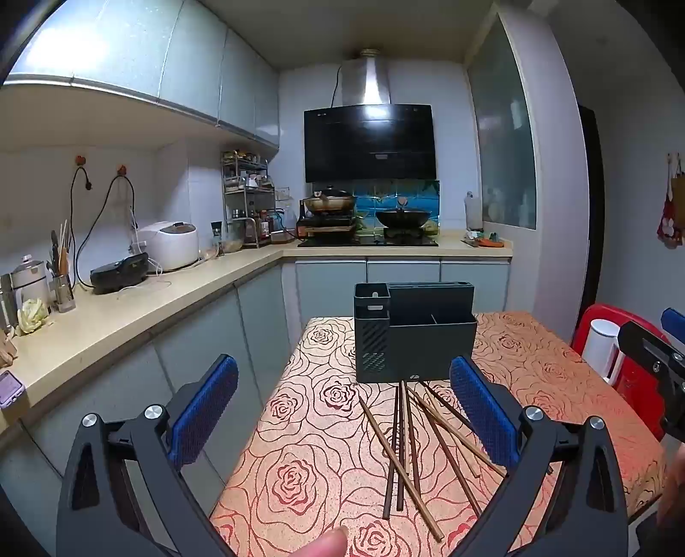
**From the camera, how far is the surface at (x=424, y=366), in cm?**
42.4 cm or so.

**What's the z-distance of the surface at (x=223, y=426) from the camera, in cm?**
Its depth is about 77.3 cm.

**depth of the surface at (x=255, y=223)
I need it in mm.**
Close to 1419 mm.

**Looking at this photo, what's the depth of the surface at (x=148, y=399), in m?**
0.471 m.

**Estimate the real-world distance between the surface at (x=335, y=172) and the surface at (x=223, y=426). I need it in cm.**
roughly 151.1 cm

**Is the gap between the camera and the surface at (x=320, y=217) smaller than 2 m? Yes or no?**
Yes.

